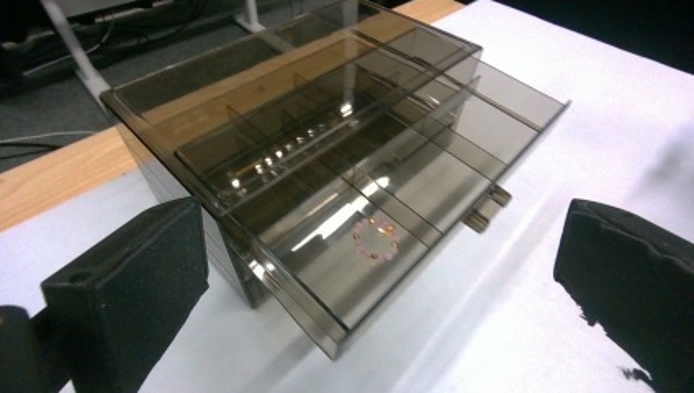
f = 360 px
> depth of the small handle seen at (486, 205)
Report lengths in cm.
19.8 centimeters
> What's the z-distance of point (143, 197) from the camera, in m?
0.292 meters
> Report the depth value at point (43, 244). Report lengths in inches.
10.2 inches
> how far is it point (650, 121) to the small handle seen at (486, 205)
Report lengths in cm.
33.5 centimeters
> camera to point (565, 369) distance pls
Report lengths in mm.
224 millimeters
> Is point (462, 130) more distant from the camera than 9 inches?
yes
